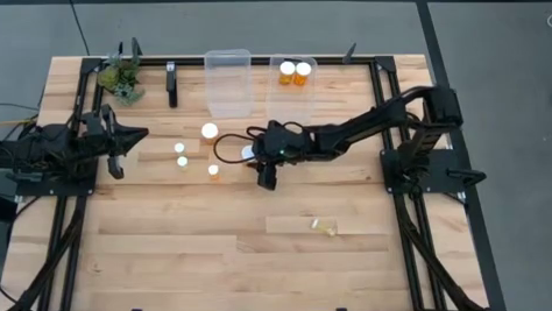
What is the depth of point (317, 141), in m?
0.848
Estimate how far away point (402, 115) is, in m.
0.699
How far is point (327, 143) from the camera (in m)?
0.824
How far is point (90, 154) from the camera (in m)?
0.843
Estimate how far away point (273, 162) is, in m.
0.955
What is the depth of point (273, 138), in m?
0.853
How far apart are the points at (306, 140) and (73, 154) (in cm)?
52.9
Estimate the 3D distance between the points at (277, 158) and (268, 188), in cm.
7.7
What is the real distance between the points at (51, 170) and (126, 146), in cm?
19.8
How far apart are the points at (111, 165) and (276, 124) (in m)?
0.430
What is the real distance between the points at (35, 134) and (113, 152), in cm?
16.4
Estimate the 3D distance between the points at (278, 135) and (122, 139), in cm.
35.6
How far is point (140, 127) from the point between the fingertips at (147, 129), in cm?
1.7
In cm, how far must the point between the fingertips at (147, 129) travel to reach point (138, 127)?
2.2
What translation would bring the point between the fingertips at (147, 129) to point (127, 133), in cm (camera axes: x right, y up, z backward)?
-4.8, -0.8, -0.3
